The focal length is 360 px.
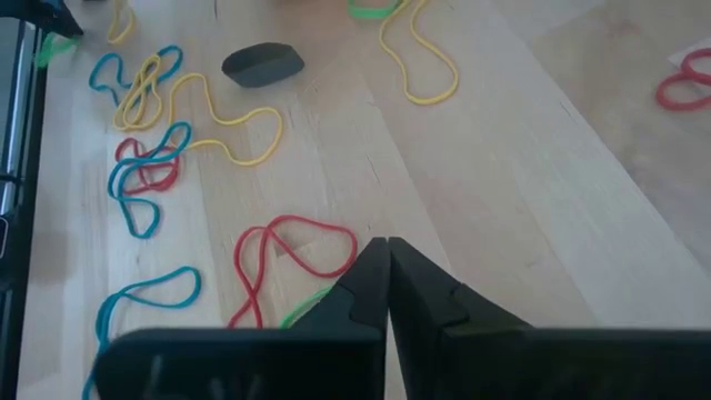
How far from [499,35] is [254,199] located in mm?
186

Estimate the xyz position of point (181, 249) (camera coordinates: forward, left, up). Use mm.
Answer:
(252, 120, -35)

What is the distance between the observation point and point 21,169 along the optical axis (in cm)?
35.6

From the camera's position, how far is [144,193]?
284mm

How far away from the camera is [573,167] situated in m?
0.179

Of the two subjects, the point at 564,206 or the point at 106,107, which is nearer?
the point at 564,206

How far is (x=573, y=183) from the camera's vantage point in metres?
0.176

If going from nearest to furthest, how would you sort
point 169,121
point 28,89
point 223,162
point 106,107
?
point 223,162
point 169,121
point 106,107
point 28,89

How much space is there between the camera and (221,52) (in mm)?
309

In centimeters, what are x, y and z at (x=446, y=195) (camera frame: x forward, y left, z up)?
(19.7, -5.0, 0.3)

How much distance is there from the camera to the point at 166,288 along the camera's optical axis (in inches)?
9.65

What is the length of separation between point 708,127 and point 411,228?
14.3 centimetres

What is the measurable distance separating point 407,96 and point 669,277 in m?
0.159

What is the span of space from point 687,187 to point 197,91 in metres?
0.327

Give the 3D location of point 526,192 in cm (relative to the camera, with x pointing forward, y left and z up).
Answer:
(18.3, -8.8, 0.4)

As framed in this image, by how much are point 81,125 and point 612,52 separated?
0.435 meters

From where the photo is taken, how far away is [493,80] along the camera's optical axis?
210 millimetres

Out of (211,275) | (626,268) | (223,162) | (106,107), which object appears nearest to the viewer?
(626,268)

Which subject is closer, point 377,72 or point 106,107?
point 377,72

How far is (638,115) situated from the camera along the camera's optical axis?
176 mm

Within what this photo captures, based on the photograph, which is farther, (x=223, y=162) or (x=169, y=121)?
(x=169, y=121)

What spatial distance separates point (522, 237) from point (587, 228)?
2.8 centimetres

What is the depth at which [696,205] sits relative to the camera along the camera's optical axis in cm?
15.6
